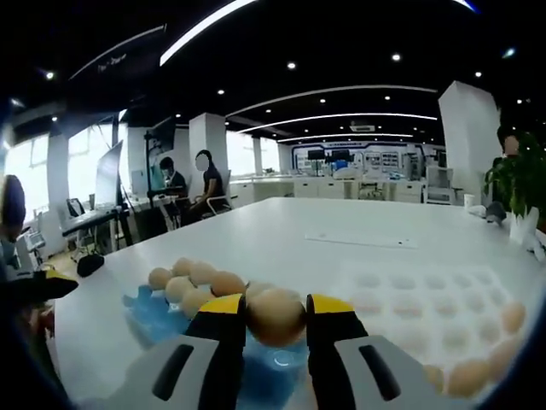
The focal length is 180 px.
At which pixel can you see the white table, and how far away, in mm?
(281,230), 543 mm

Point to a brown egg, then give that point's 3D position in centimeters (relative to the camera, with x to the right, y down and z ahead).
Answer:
(275, 320), at (0.0, 6.2, 9.0)

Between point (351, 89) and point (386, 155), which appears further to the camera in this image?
point (386, 155)

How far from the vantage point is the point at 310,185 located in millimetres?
2768

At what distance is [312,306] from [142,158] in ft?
17.00

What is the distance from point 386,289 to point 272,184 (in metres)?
3.61

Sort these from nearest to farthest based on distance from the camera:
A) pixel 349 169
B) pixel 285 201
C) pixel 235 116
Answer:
pixel 285 201 → pixel 349 169 → pixel 235 116

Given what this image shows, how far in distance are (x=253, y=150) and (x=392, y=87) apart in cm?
495.7

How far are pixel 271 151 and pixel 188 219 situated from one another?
4768mm

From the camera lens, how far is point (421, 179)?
239.8cm

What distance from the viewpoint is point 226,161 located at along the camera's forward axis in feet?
15.73

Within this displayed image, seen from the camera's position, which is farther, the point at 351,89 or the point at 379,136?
the point at 379,136

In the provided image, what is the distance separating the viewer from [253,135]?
6.08 m

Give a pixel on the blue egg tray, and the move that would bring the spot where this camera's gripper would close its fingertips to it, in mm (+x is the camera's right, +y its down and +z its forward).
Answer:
[153,312], offset (-162, 68, 30)

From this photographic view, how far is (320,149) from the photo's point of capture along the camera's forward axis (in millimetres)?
6075

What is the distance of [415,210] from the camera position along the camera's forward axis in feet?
2.02

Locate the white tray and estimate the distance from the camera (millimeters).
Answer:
[410, 286], 168 millimeters

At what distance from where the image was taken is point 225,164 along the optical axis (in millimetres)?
4778

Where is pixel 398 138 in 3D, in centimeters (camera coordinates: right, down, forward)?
(442.3, -263.5, 500.2)

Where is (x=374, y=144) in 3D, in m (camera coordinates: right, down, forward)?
(3.551, -2.411, 5.459)

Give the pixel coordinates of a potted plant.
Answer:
(517,184)

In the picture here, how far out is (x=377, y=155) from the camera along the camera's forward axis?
17.852ft
